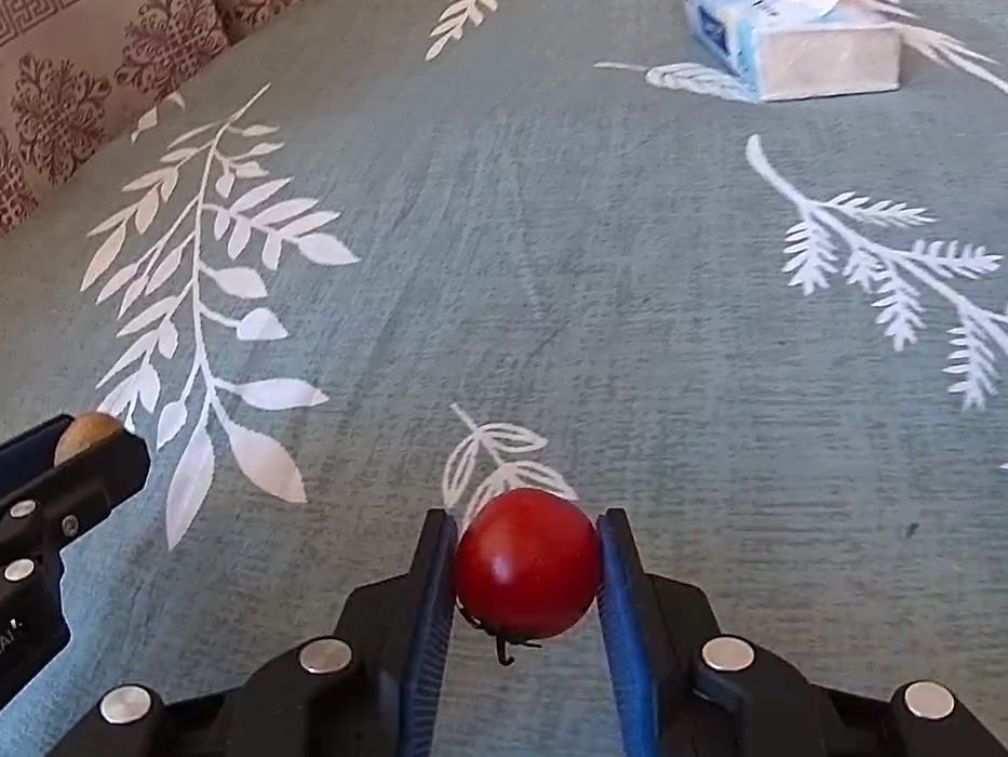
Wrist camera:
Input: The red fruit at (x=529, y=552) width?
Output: Approx. 2.7 centimetres.
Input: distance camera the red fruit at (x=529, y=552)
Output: Approx. 10.6 centimetres.
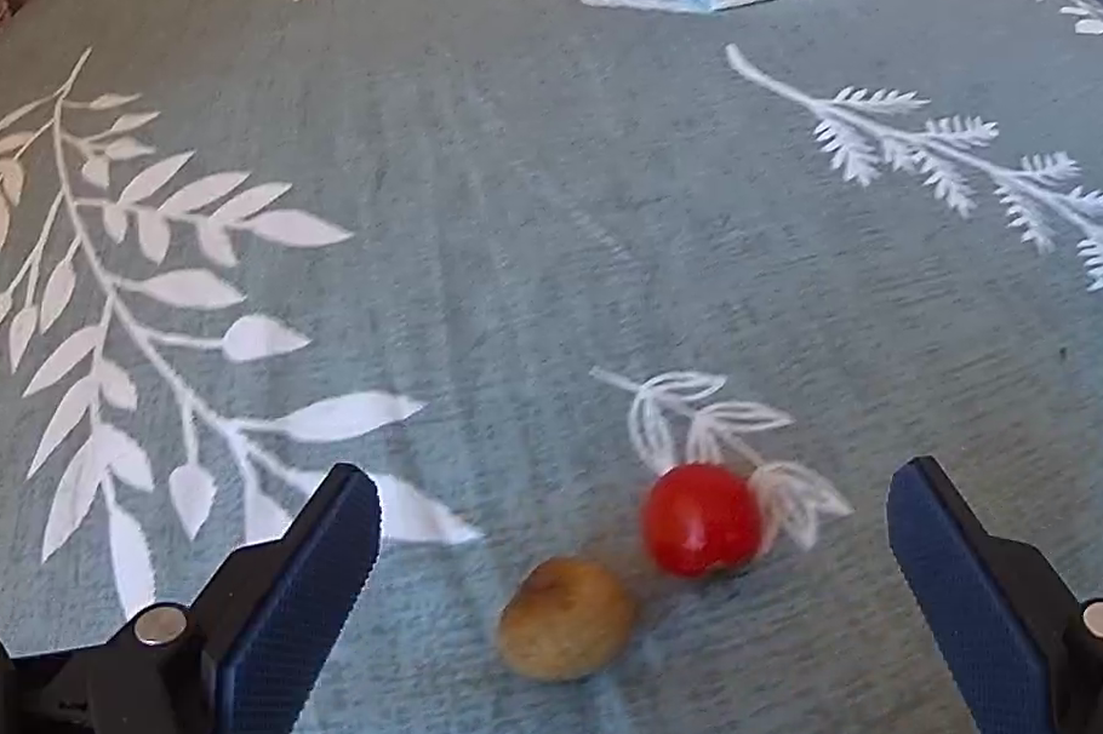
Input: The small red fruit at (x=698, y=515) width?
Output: Approx. 2.5 centimetres.
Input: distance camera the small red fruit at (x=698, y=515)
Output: Approx. 15.2 centimetres.
